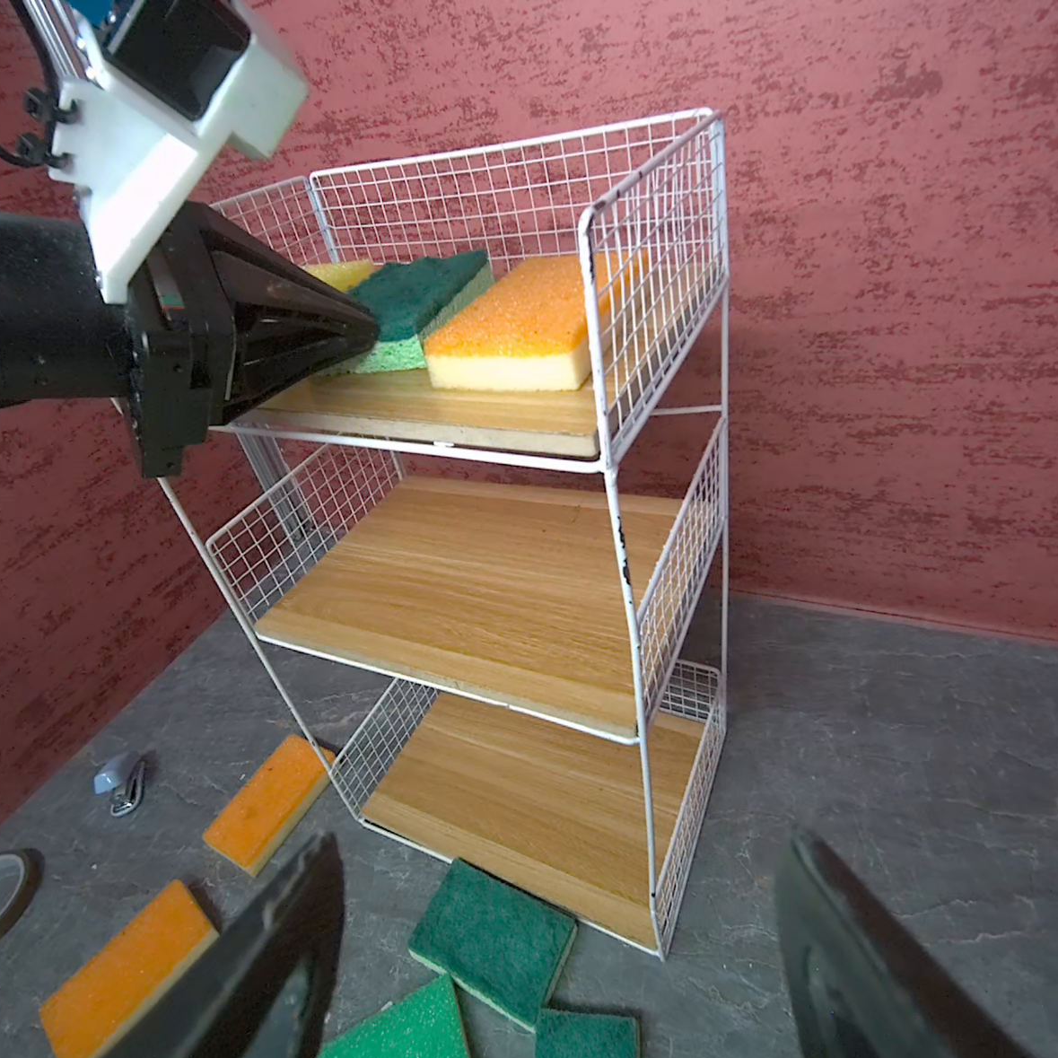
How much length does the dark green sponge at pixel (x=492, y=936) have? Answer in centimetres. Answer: 11.4 cm
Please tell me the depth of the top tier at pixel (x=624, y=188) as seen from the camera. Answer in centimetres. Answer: 19.9 cm
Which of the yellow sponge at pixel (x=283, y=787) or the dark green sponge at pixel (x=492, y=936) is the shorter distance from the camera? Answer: the dark green sponge
